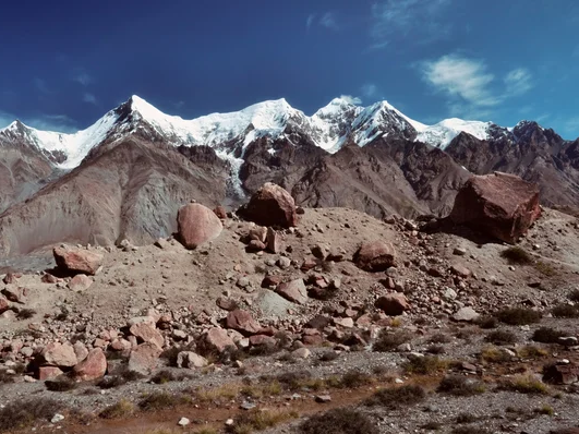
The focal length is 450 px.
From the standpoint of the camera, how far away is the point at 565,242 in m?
22.6

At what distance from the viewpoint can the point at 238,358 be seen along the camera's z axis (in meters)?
13.7

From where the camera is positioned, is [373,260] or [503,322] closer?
[503,322]

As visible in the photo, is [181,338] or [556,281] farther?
[556,281]

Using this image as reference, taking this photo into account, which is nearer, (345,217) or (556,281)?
(556,281)

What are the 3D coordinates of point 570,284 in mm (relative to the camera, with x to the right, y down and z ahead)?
(12054, 2880, 19041)

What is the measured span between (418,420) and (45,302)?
13320 mm

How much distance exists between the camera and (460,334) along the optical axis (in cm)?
1493

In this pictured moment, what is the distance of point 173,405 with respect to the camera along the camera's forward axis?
1053 centimetres

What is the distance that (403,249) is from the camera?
21.9 m

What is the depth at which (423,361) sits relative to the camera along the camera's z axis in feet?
39.8

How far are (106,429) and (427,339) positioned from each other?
9.77 m

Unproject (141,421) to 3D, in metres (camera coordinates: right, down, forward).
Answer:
(-3.28, 4.52, 9.95)

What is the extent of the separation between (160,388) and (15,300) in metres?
7.69

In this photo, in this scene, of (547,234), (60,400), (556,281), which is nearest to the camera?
(60,400)

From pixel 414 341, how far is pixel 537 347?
137 inches

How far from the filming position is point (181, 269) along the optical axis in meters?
18.6

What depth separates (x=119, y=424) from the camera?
9.84m

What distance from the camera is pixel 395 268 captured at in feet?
65.5

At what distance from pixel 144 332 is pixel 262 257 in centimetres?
661

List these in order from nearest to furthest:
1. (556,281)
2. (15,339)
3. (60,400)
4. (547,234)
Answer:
1. (60,400)
2. (15,339)
3. (556,281)
4. (547,234)

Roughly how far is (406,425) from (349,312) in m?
8.31

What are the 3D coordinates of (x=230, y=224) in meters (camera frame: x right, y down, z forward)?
(-2.86, 0.35, 21.84)
